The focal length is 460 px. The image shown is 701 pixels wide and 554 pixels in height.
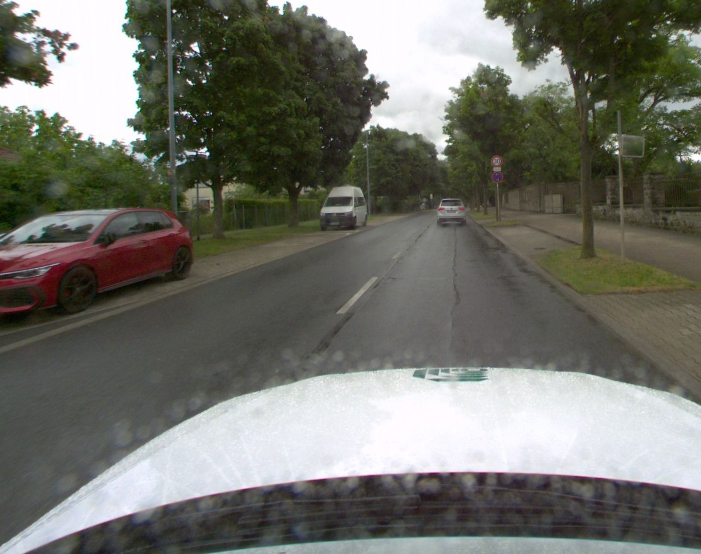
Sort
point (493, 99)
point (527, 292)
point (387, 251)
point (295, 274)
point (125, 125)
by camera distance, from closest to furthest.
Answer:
point (527, 292) → point (295, 274) → point (387, 251) → point (125, 125) → point (493, 99)

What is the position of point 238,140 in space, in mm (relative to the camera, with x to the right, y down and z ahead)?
(-4048, -5067, 17606)

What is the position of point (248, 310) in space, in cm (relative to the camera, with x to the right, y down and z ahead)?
(-135, 41, 696)

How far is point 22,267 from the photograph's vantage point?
22.8 ft

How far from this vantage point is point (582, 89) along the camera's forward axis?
8.11 m

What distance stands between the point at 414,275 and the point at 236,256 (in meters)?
6.22

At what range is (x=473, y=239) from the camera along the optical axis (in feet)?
54.8

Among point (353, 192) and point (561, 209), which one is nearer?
point (353, 192)

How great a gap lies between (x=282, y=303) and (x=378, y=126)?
47251mm

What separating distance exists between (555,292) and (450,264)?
4029 millimetres

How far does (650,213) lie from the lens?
1482 centimetres

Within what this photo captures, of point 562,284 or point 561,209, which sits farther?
point 561,209

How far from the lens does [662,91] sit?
21.0m

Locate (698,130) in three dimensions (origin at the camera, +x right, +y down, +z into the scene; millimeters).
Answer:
(17130, -6877, 18915)

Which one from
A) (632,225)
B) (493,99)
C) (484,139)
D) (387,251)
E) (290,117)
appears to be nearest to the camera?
(387,251)

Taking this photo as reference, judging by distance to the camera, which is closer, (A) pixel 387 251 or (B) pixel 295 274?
(B) pixel 295 274

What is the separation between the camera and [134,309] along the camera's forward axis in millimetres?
7546

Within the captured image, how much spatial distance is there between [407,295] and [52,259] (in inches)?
193

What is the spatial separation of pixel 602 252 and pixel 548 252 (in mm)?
1557

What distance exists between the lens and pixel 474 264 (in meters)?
10.5

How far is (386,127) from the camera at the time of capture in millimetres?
51769

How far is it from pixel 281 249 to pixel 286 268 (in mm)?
3953

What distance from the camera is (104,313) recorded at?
7381 millimetres
